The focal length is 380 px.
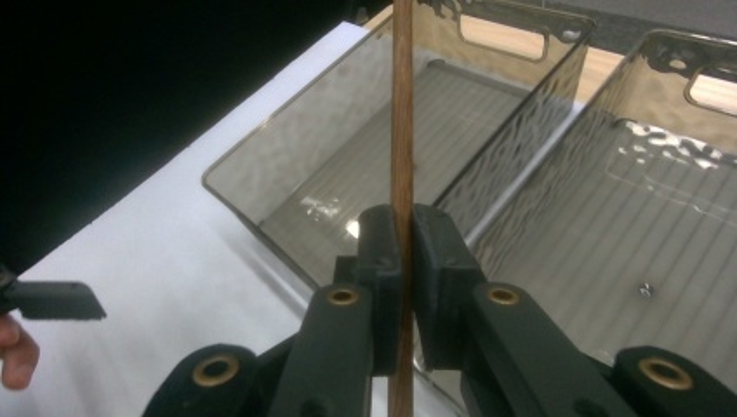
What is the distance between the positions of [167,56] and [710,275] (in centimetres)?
66.8

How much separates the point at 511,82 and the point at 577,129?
0.455ft

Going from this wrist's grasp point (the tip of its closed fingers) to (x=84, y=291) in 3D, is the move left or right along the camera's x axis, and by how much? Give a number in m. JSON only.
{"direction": "left", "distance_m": 0.154}

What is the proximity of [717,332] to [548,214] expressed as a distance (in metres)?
0.110

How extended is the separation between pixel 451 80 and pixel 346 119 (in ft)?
0.364

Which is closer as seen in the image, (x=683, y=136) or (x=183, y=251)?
(x=683, y=136)

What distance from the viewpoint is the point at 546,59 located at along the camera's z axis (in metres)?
0.306

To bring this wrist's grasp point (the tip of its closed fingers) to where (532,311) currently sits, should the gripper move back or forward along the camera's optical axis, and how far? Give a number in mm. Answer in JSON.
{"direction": "back", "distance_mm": 48}

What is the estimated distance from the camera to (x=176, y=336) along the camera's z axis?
291 mm

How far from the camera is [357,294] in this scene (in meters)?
0.070

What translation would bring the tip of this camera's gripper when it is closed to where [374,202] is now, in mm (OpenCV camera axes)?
(-3, -14, 199)

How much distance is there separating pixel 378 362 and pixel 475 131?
28.4 centimetres

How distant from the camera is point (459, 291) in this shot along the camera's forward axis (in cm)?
7.3

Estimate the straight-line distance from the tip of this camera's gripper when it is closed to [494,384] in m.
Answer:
0.056

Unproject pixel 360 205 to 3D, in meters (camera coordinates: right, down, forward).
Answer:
(-0.005, -0.003, 0.313)

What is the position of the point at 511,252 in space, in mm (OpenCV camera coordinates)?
(100, 29, 259)

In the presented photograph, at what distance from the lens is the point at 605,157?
0.933 ft

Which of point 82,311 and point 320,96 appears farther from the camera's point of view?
point 320,96

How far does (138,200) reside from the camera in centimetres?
38.9

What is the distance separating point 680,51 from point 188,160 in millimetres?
428

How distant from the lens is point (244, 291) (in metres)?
0.298

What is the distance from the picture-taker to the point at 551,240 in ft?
0.850

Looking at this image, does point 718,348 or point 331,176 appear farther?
point 331,176

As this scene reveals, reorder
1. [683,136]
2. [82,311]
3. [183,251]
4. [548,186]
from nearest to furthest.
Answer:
[82,311], [548,186], [683,136], [183,251]

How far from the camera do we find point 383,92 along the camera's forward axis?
0.362m

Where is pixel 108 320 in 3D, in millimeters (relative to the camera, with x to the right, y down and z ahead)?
(-217, 93, 314)

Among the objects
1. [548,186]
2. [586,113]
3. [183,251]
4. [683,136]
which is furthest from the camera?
[183,251]
